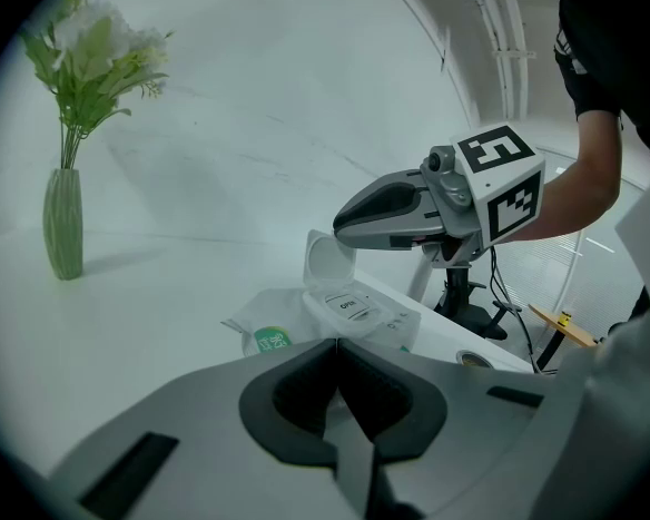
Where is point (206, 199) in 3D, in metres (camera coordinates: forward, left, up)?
(0.346, 0.282, 0.140)

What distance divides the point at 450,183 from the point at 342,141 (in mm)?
506

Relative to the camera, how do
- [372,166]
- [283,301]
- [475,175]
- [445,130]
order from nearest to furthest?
[475,175] → [283,301] → [372,166] → [445,130]

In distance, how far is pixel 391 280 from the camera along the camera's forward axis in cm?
108.3

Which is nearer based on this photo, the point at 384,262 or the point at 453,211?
the point at 453,211

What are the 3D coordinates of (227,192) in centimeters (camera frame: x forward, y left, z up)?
(36.9, 24.0, 16.4)

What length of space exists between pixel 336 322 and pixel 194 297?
0.179m

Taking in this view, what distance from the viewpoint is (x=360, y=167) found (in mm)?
581

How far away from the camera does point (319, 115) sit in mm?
419

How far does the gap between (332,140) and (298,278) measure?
1.491 feet

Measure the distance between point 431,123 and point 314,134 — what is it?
88.3 centimetres

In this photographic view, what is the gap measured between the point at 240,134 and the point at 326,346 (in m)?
0.475

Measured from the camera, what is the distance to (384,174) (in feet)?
2.203

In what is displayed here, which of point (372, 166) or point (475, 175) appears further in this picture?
point (372, 166)

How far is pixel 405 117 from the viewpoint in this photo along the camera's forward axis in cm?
61.6

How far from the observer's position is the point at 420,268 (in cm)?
135.4

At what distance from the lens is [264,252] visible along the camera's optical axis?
0.408 m

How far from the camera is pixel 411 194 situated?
162 mm

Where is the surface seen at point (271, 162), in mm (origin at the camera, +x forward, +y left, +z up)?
(402, 146, 258)

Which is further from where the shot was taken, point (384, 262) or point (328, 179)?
point (384, 262)

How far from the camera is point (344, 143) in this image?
504 mm

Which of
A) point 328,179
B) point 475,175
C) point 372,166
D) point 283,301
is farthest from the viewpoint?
point 372,166

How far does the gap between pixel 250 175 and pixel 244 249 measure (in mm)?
190
